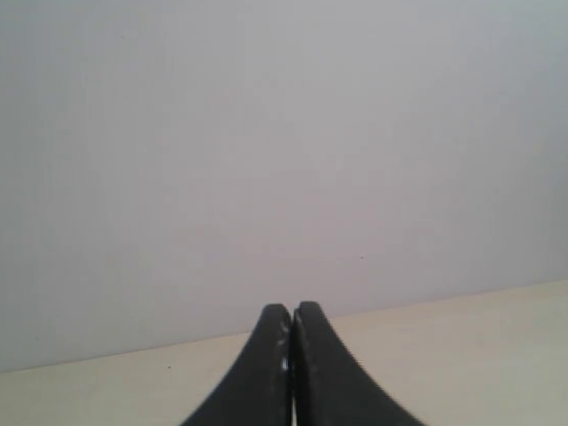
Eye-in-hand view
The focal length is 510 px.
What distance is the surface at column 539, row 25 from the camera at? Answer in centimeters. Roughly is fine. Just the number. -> 60
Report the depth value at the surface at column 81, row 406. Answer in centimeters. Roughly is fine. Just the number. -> 60
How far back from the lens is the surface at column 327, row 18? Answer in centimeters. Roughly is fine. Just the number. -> 59
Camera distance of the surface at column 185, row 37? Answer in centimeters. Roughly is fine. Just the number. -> 59
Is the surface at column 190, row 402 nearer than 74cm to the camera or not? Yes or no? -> Yes
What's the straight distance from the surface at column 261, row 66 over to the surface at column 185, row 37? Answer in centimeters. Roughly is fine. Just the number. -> 9
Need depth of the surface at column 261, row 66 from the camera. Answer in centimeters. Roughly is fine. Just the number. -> 60
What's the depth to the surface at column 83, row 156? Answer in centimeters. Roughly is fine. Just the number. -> 63
